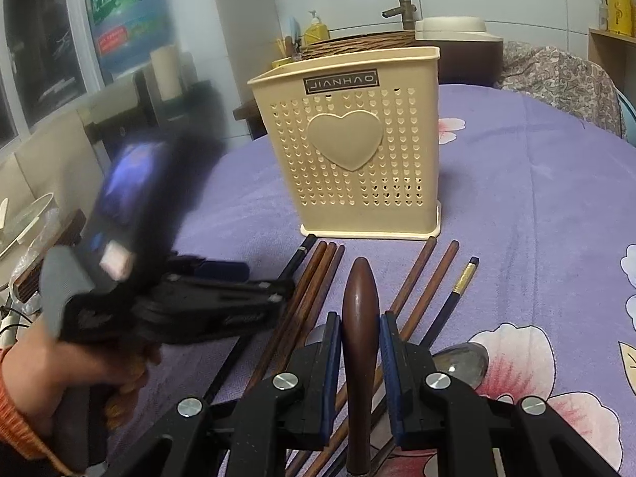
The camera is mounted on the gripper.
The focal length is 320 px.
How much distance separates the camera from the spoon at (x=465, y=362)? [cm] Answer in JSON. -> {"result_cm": 17.6}
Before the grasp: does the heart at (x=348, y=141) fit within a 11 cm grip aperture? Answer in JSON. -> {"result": true}
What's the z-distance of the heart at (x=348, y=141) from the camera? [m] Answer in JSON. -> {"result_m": 0.223}
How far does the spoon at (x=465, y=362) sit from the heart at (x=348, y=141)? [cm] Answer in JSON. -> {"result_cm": 17.2}
